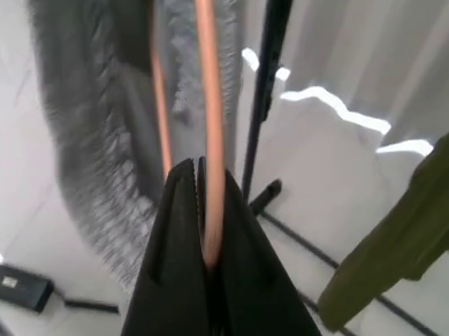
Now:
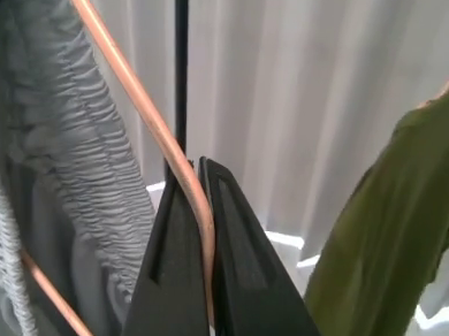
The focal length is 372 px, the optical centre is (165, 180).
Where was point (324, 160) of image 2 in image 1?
[443, 31]
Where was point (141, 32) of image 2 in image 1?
out of view
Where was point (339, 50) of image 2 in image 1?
out of view
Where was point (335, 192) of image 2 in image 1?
[446, 72]
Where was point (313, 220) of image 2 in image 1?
[408, 104]
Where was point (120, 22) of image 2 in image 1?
out of view
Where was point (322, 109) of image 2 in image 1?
out of view
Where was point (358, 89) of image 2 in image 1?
out of view
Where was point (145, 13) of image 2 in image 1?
out of view
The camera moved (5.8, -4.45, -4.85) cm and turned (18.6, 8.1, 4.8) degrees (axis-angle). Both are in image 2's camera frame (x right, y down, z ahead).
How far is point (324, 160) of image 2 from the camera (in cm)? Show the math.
In image 1: (443, 31)
Lens distortion: too large to triangulate
Depth by eye ≈ 123.9 cm
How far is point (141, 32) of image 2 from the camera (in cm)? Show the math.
In image 1: out of view, so can't triangulate
Depth by eye ≈ 143.0 cm
